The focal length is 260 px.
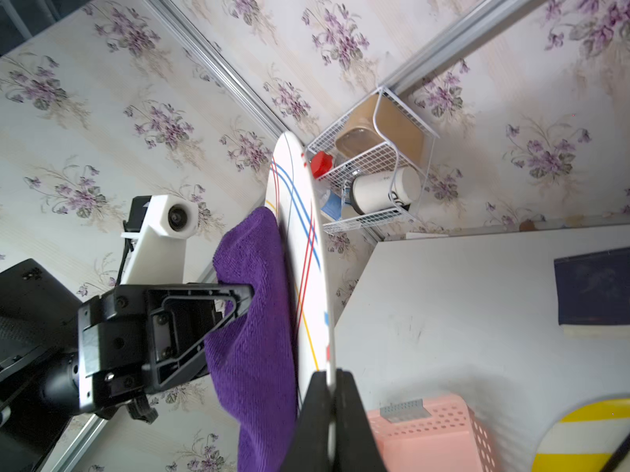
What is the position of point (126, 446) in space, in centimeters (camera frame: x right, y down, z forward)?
(-41.5, 43.5, 60.8)

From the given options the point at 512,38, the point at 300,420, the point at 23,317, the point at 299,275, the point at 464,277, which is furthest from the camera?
the point at 464,277

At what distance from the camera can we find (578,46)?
0.33m

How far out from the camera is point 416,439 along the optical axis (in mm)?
431

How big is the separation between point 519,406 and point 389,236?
588 mm

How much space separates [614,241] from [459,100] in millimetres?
329

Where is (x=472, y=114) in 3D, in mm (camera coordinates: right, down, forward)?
(291, -209, 474)

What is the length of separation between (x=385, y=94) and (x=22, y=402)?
1.851ft

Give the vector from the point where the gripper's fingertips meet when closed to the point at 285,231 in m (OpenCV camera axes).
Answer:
(-0.023, -0.053, 0.065)

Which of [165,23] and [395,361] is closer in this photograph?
[395,361]

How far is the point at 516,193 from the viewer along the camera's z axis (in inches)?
20.88

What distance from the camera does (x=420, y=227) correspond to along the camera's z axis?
30.93 inches

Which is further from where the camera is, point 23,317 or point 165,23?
point 165,23

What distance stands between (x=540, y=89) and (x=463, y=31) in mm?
155

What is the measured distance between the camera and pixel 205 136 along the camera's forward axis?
0.72 m

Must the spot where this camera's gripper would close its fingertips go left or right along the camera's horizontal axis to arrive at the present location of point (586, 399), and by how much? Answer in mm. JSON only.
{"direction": "right", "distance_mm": 343}

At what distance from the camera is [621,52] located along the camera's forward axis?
31.4 cm

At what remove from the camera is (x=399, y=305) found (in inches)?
26.30

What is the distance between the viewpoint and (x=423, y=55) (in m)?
0.40

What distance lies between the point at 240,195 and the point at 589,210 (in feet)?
2.53

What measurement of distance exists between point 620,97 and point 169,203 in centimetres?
57.1

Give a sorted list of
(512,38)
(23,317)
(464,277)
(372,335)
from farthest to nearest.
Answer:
(372,335)
(464,277)
(512,38)
(23,317)

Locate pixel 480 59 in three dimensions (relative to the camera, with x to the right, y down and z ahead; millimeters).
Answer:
(262, -261, 406)

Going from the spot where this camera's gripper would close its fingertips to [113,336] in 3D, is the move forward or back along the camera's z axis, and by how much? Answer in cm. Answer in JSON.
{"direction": "forward", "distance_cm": 7.4}

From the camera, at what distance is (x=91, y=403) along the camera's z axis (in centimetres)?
15.7

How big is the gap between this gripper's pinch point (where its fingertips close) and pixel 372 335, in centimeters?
62.4

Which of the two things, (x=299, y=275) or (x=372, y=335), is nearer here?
(x=299, y=275)
